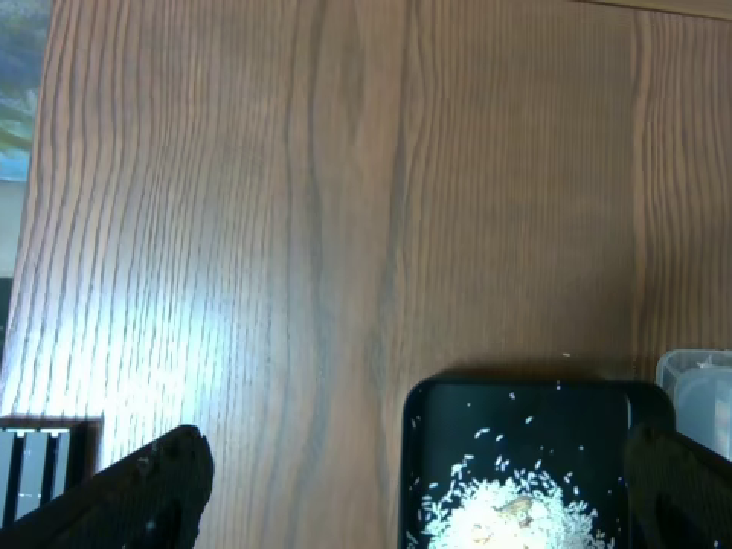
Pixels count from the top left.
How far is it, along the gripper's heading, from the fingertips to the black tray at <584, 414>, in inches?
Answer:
9 inches.
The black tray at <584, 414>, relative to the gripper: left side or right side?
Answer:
Right.
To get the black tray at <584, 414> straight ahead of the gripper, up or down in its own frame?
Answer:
Down.
